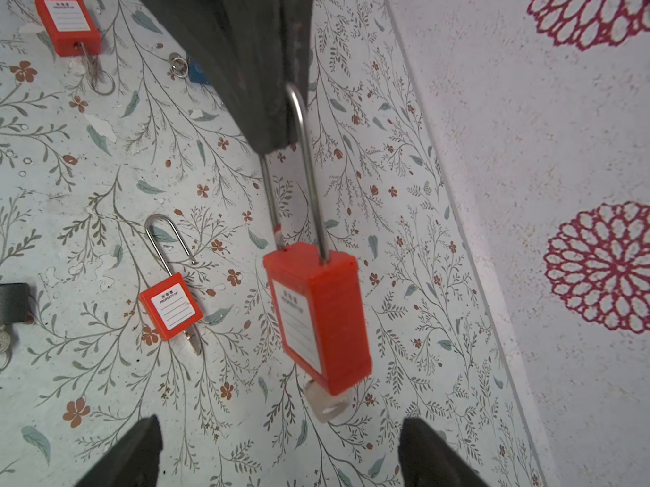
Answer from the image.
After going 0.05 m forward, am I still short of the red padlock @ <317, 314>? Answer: no
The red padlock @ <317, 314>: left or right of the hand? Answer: Right, as far as I can tell.
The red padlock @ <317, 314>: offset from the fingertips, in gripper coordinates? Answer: Shift 0.013 m to the right, 0.024 m up and 0.024 m forward.
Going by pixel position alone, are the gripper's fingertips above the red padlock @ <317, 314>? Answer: No.
